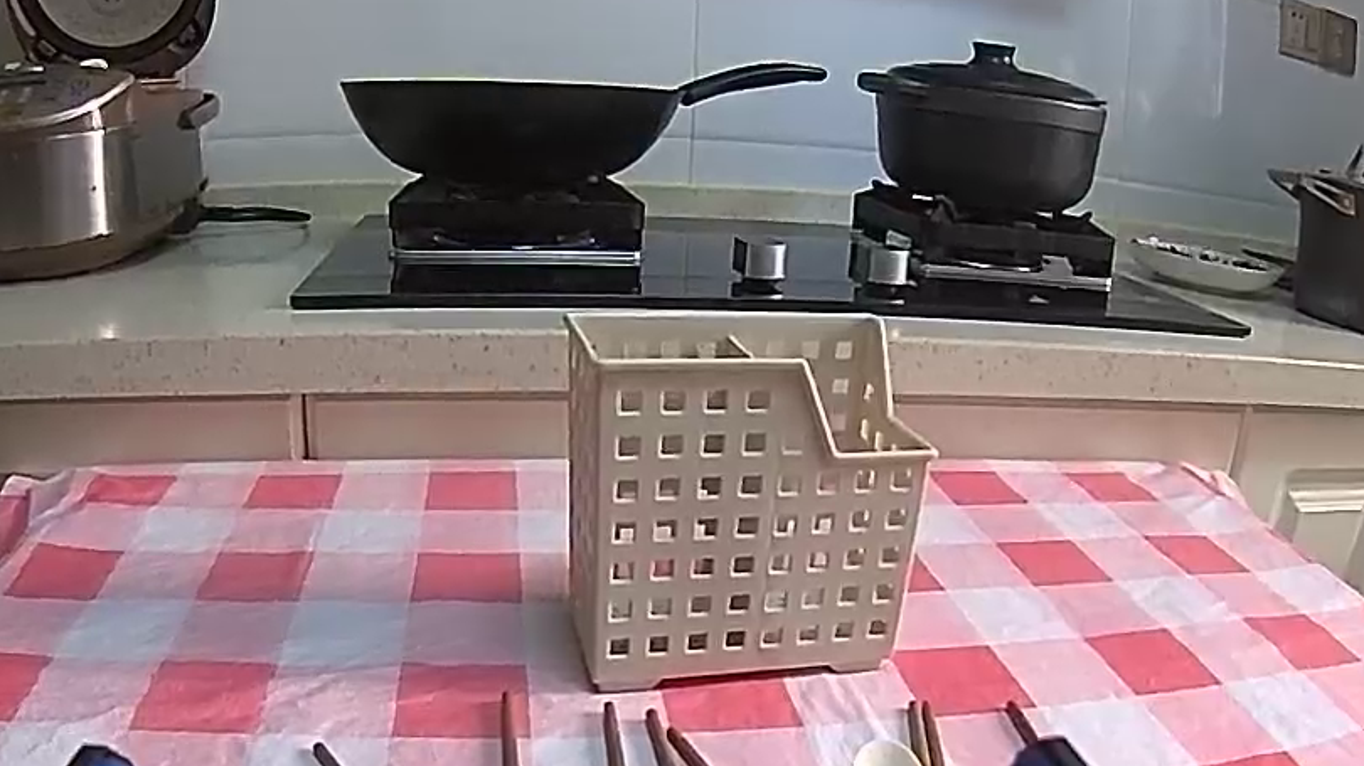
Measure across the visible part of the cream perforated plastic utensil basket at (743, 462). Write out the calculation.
Actual size: about 16.1 cm
Edges: (751, 317), (751, 672)
Apparent size = 672 - 317 = 355 px
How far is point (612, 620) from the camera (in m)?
0.43
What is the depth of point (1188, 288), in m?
1.00
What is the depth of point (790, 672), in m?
0.46
